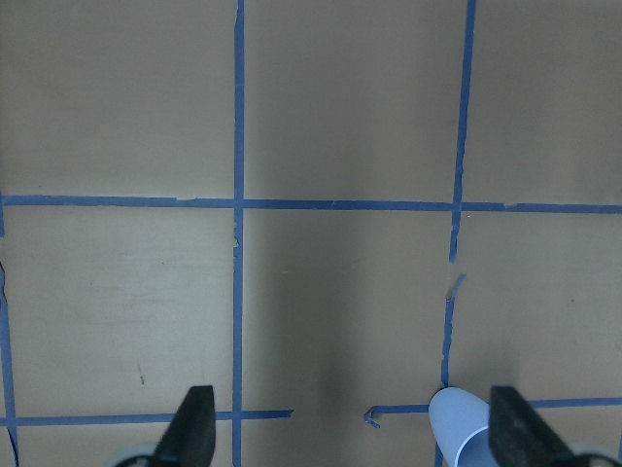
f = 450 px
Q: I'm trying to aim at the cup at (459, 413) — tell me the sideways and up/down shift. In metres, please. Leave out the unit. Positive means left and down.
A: [-0.138, 0.160]
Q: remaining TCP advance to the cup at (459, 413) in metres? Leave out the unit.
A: 0.291
